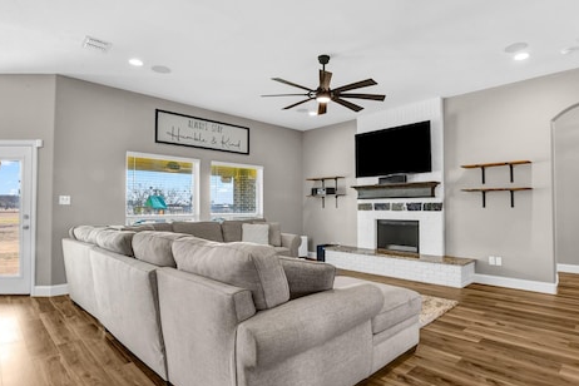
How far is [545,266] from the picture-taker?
13.1 feet

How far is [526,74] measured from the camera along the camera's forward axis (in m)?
4.09

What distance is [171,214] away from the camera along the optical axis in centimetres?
581

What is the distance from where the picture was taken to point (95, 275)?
309 centimetres

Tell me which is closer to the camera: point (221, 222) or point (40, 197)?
point (40, 197)

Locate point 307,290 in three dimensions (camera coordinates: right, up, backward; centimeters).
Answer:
(11, -56, -189)

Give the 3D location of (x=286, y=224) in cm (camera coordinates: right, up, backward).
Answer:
(-3, -70, -731)

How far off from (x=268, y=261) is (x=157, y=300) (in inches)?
35.9

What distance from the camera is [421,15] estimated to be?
9.61 feet

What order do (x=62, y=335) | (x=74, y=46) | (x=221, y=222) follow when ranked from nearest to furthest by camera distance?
(x=62, y=335), (x=74, y=46), (x=221, y=222)

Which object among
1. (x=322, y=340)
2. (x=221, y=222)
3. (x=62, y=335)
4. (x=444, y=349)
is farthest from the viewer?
(x=221, y=222)

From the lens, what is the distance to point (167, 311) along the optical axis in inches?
80.2

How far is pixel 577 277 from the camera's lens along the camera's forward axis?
4.71 metres

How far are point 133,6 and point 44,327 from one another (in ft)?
10.1

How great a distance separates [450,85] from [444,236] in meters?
2.27

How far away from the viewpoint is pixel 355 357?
6.40ft

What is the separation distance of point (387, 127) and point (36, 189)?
5274mm

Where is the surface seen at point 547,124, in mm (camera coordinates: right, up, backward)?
(3390, 896, -4042)

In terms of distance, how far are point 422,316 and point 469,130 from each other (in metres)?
3.03

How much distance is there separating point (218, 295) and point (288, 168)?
19.5 feet

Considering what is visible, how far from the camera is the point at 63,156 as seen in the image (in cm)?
481

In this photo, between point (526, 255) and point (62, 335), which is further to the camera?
point (526, 255)

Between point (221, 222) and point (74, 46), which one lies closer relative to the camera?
point (74, 46)
